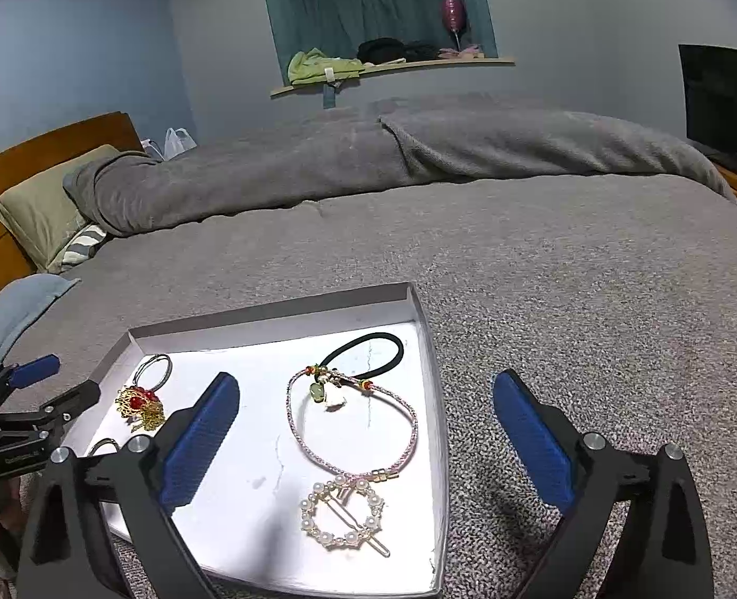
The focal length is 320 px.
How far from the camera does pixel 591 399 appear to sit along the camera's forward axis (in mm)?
147

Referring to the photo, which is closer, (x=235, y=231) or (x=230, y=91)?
(x=235, y=231)

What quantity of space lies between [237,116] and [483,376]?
7.642 ft

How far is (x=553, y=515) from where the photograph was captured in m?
0.103

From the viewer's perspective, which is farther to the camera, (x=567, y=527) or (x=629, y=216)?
(x=629, y=216)

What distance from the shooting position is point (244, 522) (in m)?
0.133

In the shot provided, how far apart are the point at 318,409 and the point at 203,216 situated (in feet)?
2.047

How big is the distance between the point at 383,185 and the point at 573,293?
397mm

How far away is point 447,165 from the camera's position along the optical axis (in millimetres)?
500

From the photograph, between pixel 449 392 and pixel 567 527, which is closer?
pixel 567 527

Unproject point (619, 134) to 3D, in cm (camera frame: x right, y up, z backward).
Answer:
(48.1, 30.7, -41.4)

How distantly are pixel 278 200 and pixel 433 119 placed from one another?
33.6cm

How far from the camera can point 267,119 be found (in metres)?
1.860

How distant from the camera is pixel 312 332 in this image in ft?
0.810

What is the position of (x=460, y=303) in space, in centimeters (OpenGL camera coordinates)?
(7.3, -0.4, -25.1)

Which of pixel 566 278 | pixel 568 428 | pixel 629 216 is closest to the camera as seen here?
pixel 568 428

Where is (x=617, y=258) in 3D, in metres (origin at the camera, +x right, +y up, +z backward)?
(0.245, 0.038, -0.247)

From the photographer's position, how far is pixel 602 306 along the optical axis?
204mm

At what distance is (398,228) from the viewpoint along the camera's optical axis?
0.399m

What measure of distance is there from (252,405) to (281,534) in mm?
98

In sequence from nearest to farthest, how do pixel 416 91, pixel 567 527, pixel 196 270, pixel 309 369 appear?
1. pixel 567 527
2. pixel 309 369
3. pixel 196 270
4. pixel 416 91

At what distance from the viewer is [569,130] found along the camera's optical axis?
1.469ft

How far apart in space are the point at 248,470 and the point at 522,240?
0.320m
